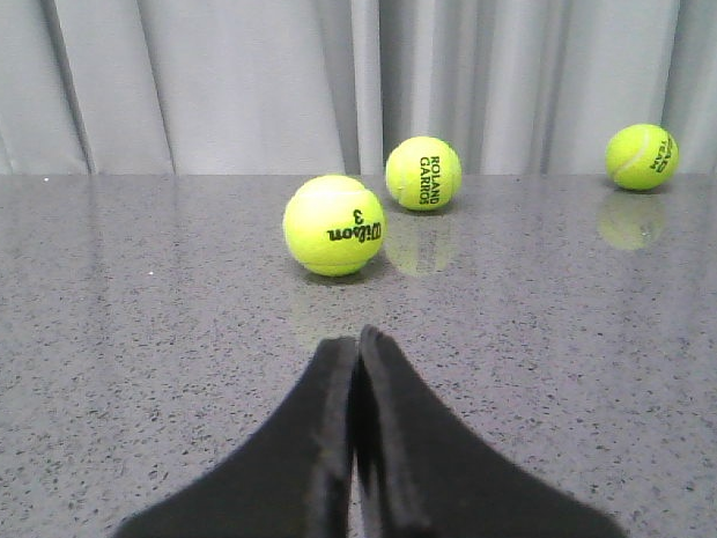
Of pixel <526, 412> and pixel <159, 339>, the camera is farther from pixel <159, 339>.
The segment joining pixel <526, 412> and pixel <440, 223> has a length of twenty-six centimetres.
The scene depth at pixel <443, 469> is seven centimetres.
The real-world distance between pixel <159, 339> and pixel <443, 469> is approximately twenty-eight centimetres.
The picture puts pixel <440, 223> at a depth of forty-nine centimetres.
Pixel <460, 108> lies at roughly sixty-four centimetres from the camera.
